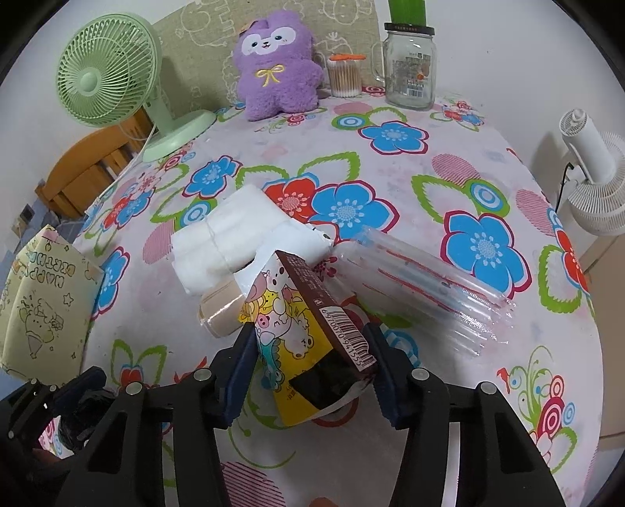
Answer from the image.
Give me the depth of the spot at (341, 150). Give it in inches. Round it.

~9 in

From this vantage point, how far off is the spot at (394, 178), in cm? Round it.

~20 cm

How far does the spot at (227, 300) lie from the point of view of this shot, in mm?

~134 mm

